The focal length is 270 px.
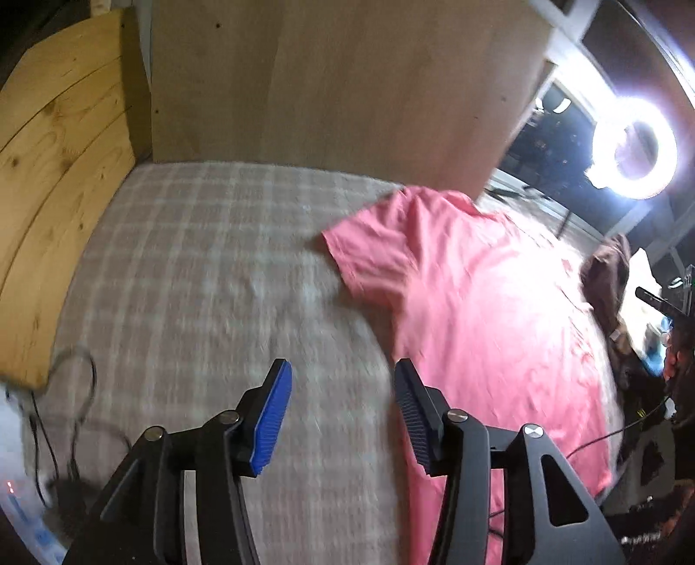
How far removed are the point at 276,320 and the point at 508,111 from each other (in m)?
0.466

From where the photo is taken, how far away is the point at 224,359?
196 mm

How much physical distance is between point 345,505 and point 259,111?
0.448m

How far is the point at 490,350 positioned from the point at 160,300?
0.345 m

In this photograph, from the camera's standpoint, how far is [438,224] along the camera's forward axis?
0.341 meters

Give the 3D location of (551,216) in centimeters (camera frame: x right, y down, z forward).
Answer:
(56.6, -20.8, 54.9)

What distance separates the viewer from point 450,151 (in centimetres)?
36.8

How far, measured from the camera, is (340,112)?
30.8 cm

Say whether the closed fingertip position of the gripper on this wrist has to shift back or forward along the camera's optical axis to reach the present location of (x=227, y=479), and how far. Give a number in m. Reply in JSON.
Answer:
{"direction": "back", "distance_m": 0.084}

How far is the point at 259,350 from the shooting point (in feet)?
0.681

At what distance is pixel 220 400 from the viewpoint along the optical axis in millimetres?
178

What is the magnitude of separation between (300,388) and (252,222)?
0.177m

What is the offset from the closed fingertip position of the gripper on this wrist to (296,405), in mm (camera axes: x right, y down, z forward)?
(-37, 54, 64)

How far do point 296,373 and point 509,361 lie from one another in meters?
0.245

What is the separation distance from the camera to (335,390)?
0.684ft

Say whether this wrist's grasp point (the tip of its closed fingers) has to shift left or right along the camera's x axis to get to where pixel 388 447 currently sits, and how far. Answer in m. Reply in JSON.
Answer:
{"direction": "right", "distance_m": 0.038}

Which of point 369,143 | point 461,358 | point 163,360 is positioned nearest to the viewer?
point 163,360

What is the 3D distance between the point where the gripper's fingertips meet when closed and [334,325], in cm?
10.7

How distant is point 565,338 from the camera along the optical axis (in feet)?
1.050

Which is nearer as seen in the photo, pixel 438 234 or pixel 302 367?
pixel 302 367

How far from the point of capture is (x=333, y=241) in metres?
0.282

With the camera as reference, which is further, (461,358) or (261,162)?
(261,162)

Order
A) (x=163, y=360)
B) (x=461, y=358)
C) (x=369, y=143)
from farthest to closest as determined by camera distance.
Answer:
(x=369, y=143)
(x=461, y=358)
(x=163, y=360)

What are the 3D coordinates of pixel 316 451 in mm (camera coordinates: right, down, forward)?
(-22, 123, 180)

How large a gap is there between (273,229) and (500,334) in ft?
0.951

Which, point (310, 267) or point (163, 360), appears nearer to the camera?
point (163, 360)

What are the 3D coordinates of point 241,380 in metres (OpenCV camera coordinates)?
(-0.081, 0.070, 0.192)
